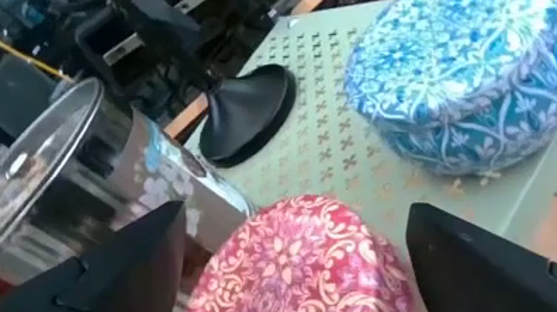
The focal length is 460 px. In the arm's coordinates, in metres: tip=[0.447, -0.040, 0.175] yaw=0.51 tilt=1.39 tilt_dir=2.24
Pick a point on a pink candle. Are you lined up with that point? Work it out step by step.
Pink candle: at (291, 286)
Going straight down, the gripper lands at: (305, 231)
Gap right in the picture ~ -0.006 m
Gap up in the picture ~ -0.013 m
Picture right, in the arm's axes = (cos(yaw), sin(yaw)) = (cos(0.51), sin(0.51)) = (0.873, 0.488)
Picture up, in the arm's axes = (-sin(yaw), cos(yaw)) = (-0.488, 0.873)
Move = gap right * picture right + gap up * picture up = -0.006 * (0.873, 0.488) + (-0.013) * (-0.488, 0.873) = (0.001, -0.014) m
New position = tip + move = (0.447, -0.040) + (0.001, -0.014) = (0.448, -0.054) m
Length of the move = sqrt(0.001**2 + (-0.014)**2) = 0.014 m
Lined up (within 0.02 m)? 0.014 < 0.02, so yes
